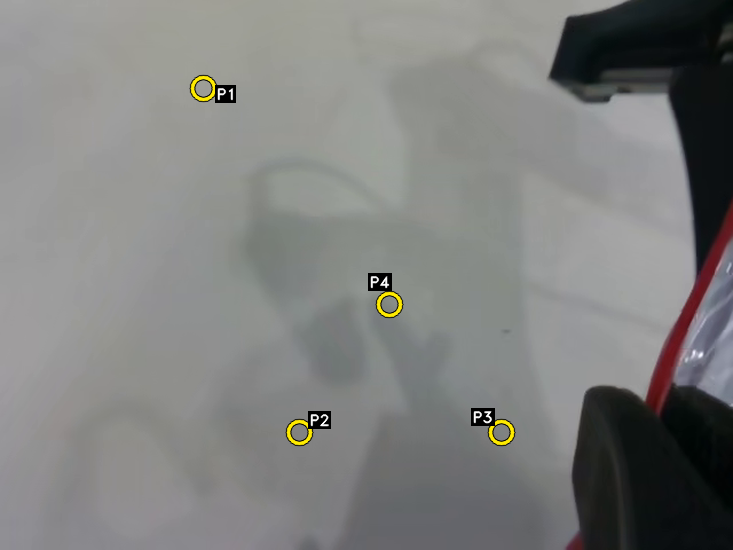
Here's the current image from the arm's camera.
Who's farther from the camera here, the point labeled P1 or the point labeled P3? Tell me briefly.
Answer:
The point labeled P1 is the more distant one.
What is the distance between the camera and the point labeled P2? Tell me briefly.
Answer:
It's 9.9 in away.
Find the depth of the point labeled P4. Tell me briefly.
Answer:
Somewhere near 11.4 in.
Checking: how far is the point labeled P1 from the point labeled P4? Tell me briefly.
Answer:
Somewhere around 5.1 in.
